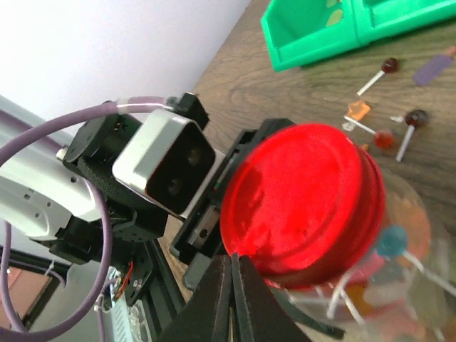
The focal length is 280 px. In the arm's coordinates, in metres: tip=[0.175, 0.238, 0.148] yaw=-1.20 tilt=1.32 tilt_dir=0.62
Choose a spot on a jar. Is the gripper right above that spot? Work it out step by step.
Jar: pixel (335, 231)
Spot straight below the gripper: (231, 271)
Error right in the image ≈ 0.037 m
Error up in the image ≈ 0.003 m
Image right, in the arm's axes = (cos(yaw), sin(yaw)) = (cos(-1.20), sin(-1.20)) = (0.362, -0.932)
Image up, in the arm's axes = (-sin(yaw), cos(yaw)) = (0.932, 0.362)
Move = error right × image right + error up × image up = 0.037 × (0.362, -0.932) + 0.003 × (0.932, 0.362) = (0.016, -0.033) m
Goal = tip + move = (0.175, 0.238) + (0.016, -0.033) = (0.191, 0.205) m
Distance to move = √(0.016² + (-0.033)²) = 0.037 m
Lined up (within 0.02 m)? 0.037 ≥ 0.02, so no
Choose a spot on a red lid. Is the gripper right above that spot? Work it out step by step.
Red lid: pixel (303, 208)
Spot straight below the gripper: (231, 271)
Error right in the image ≈ 0.028 m
Error up in the image ≈ 0.015 m
Image right, in the arm's axes = (cos(yaw), sin(yaw)) = (cos(-1.20), sin(-1.20)) = (0.362, -0.932)
Image up, in the arm's axes = (-sin(yaw), cos(yaw)) = (0.932, 0.362)
Move = error right × image right + error up × image up = 0.028 × (0.362, -0.932) + 0.015 × (0.932, 0.362) = (0.024, -0.021) m
Goal = tip + move = (0.175, 0.238) + (0.024, -0.021) = (0.199, 0.217) m
Distance to move = √(0.024² + (-0.021)²) = 0.032 m
Lined up (within 0.02 m)? 0.032 ≥ 0.02, so no
